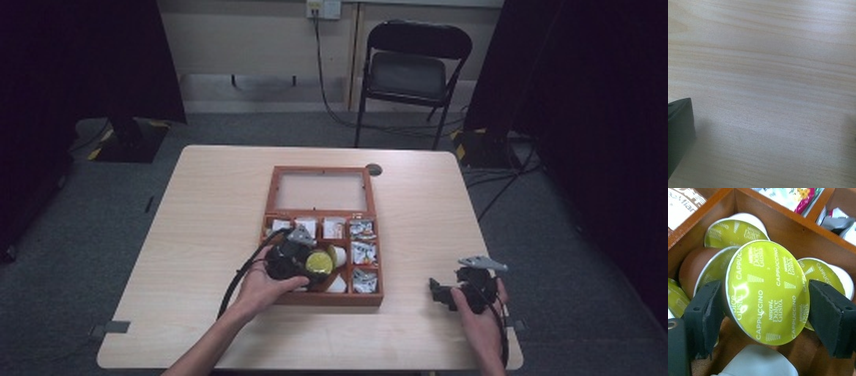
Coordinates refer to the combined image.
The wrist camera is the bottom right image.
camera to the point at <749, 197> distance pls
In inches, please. 5.0 in
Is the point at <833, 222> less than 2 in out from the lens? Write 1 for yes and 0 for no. 0
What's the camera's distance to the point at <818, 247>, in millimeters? 132 mm
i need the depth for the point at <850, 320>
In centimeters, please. 6.6 cm
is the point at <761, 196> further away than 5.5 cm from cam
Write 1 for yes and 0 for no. 1
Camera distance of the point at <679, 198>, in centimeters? 12.3 cm
